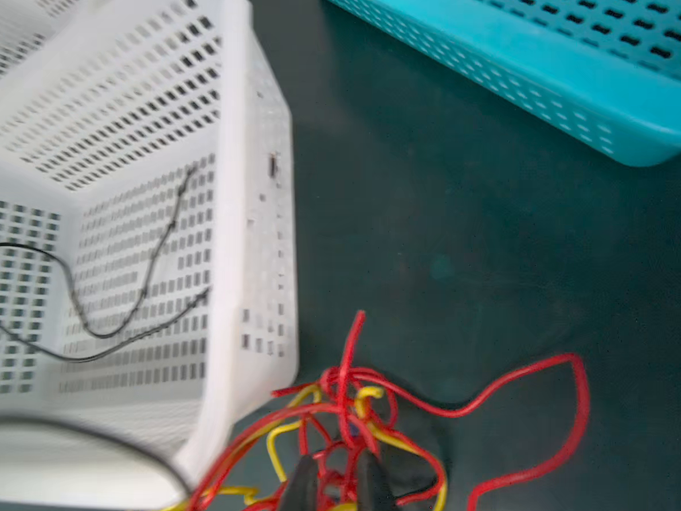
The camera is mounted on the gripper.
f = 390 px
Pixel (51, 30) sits 53.5 cm from the camera.
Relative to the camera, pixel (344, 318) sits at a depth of 23.7 cm.
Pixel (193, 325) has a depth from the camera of 28.7 cm.
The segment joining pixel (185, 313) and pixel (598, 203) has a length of 27.2 cm.
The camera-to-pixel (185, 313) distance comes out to 29.2 cm.
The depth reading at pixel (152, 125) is 32.1 cm.
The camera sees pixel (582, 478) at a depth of 16.8 cm.
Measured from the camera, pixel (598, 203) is 19.3 cm away.
